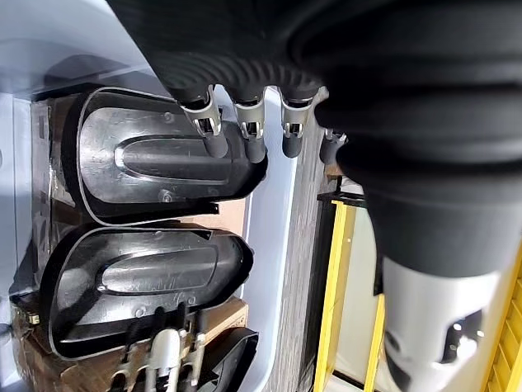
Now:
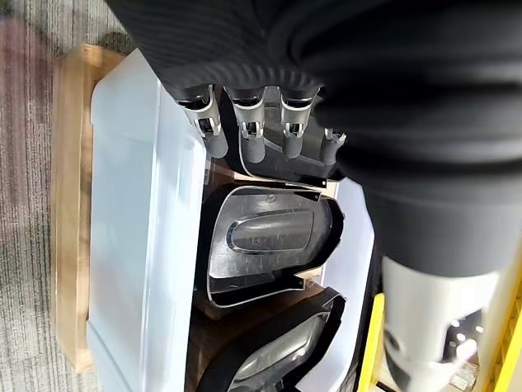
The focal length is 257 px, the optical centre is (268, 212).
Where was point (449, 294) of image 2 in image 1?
on the gripper
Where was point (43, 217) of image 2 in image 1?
out of view
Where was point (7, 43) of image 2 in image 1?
out of view
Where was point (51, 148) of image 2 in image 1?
out of view
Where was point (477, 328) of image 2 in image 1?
on the gripper
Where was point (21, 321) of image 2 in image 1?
out of view
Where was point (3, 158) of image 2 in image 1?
out of view
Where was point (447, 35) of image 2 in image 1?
on the gripper
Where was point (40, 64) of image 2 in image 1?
out of view
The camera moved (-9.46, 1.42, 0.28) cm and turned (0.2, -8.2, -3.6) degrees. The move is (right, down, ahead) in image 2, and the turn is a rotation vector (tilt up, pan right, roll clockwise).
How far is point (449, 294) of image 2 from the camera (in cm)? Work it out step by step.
Match in image 1: it moves with the camera, so can't triangulate
Depth by eye ~ 5.7 cm
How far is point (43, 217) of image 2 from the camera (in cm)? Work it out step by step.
Match in image 1: out of view, so can't triangulate
Depth by eye ~ 50.0 cm
